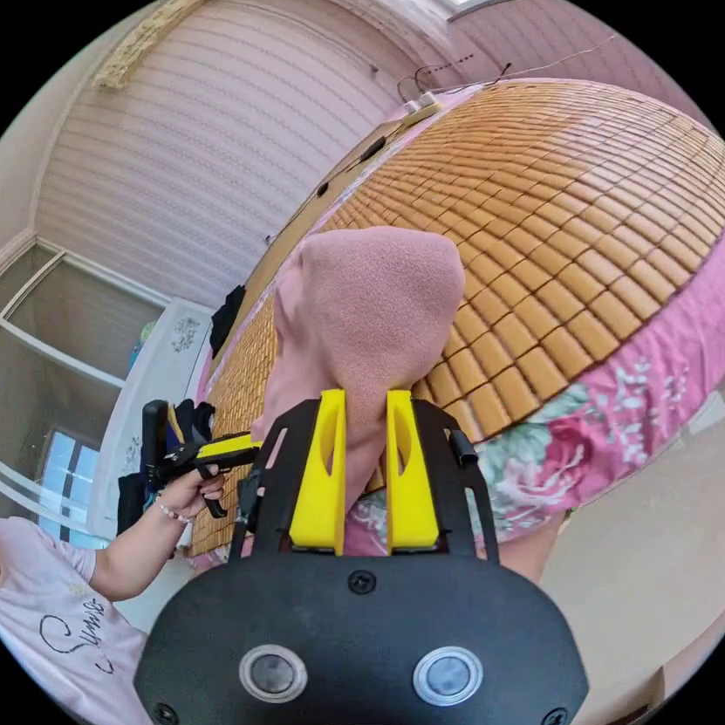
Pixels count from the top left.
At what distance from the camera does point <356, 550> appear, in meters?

0.21 m

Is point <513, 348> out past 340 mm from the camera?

No

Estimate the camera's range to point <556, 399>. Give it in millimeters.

137 mm

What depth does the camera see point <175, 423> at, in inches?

31 in

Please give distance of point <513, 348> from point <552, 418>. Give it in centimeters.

6 cm

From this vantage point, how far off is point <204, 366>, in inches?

63 in

